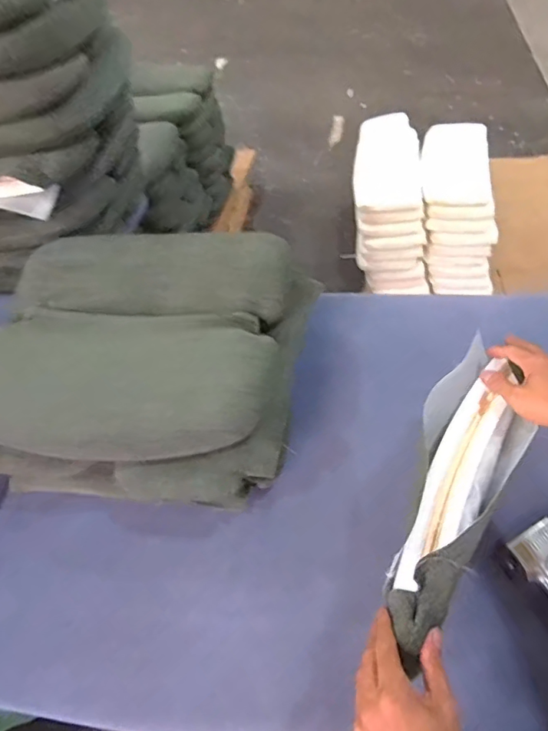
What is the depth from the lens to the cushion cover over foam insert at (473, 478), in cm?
55.9
